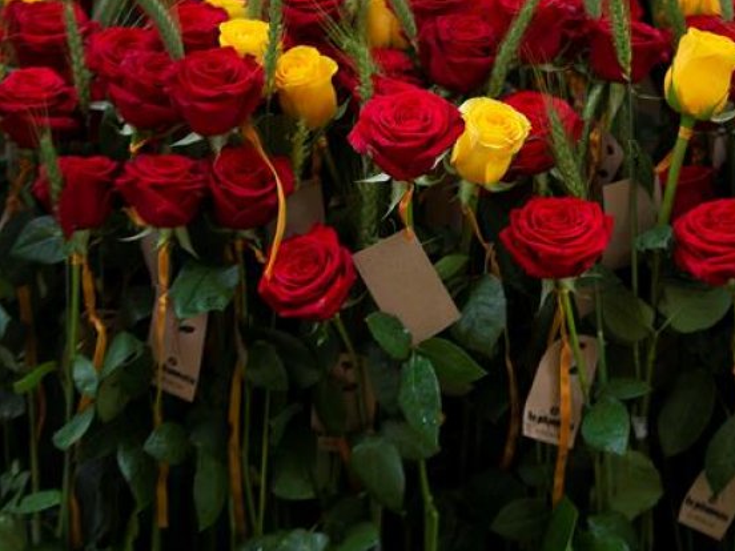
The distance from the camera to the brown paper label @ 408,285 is 1.49 m.
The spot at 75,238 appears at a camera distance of 1.53 m.
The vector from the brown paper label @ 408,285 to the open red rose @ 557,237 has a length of 0.10 m.
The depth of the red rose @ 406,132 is 1.44 m.
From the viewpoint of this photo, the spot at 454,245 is 1.56 m away.
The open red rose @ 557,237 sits 1.44 m from the camera.
